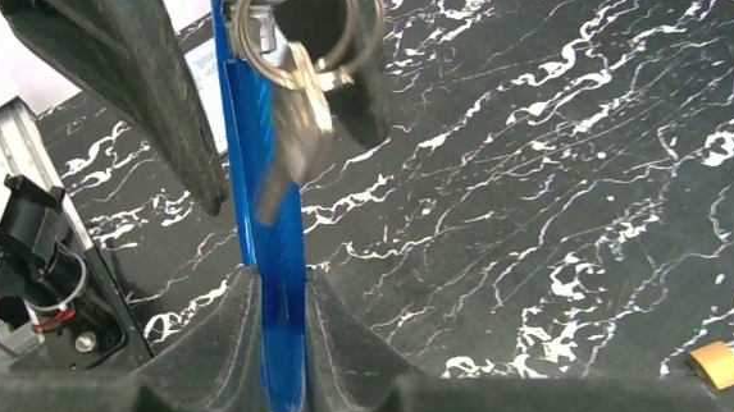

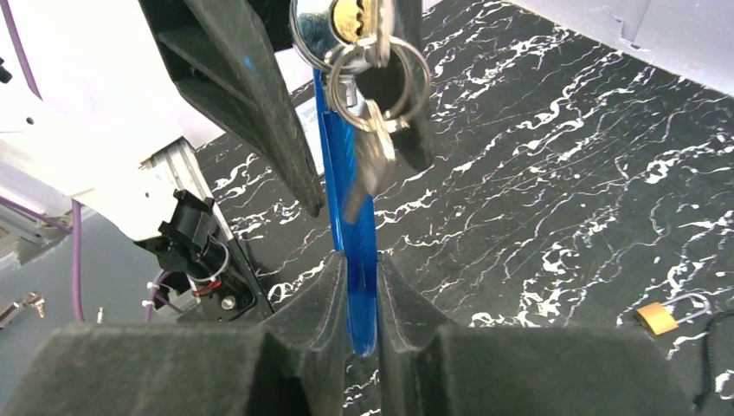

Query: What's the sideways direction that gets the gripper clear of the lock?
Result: left
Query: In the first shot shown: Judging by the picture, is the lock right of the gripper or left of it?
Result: right
